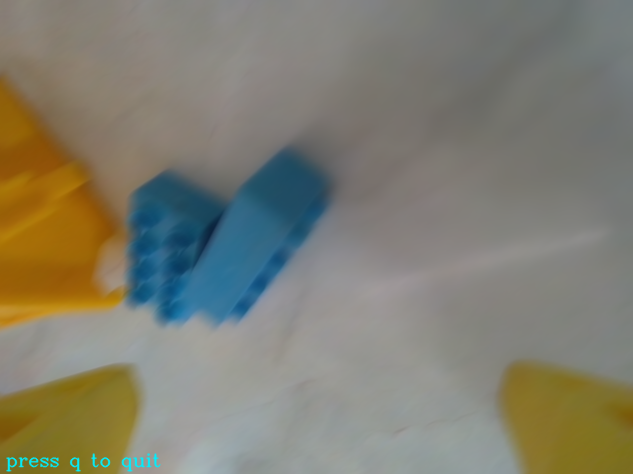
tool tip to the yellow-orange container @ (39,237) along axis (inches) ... 2.7
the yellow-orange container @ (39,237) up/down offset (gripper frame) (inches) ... up: 0.2
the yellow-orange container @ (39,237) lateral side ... left
